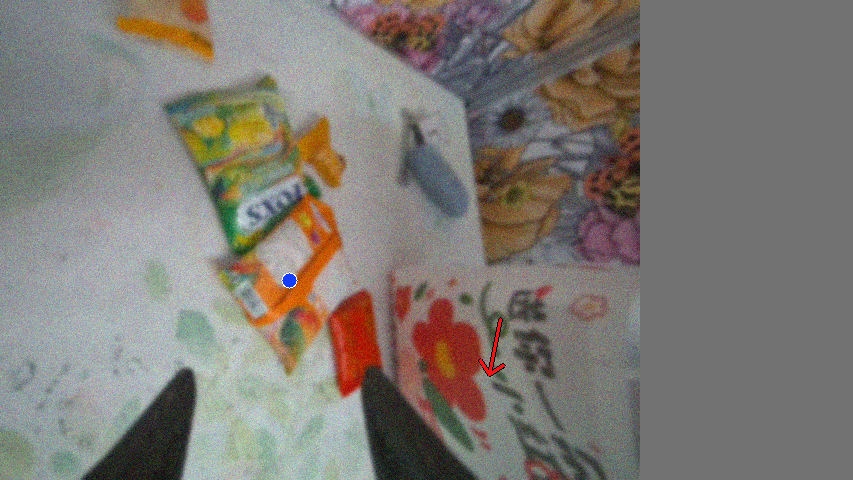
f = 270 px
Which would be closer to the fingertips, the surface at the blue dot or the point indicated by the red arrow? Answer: Go with the surface at the blue dot.
